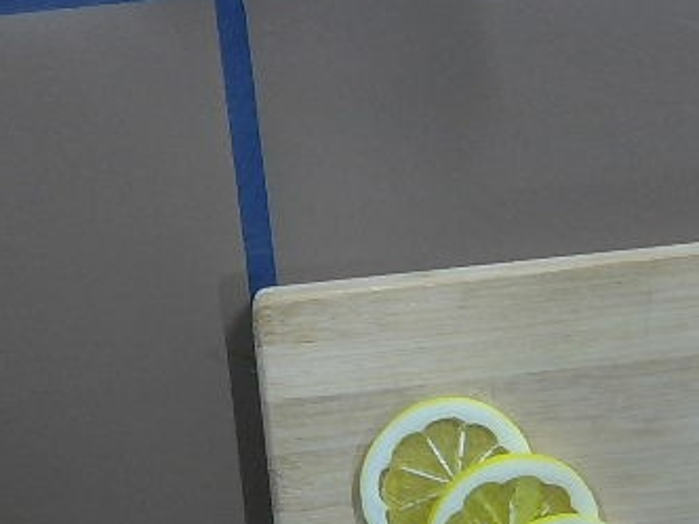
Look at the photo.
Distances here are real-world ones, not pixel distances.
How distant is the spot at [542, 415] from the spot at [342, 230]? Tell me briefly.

92 mm

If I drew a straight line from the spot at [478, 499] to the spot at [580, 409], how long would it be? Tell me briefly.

About 45 mm.

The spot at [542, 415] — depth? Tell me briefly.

Looks like 329 mm.

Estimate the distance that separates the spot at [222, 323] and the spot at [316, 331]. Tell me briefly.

35 mm or so.

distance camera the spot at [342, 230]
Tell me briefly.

Looks like 335 mm.

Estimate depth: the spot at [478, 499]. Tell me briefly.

Looks like 325 mm.

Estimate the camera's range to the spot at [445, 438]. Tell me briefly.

Looks like 326 mm.

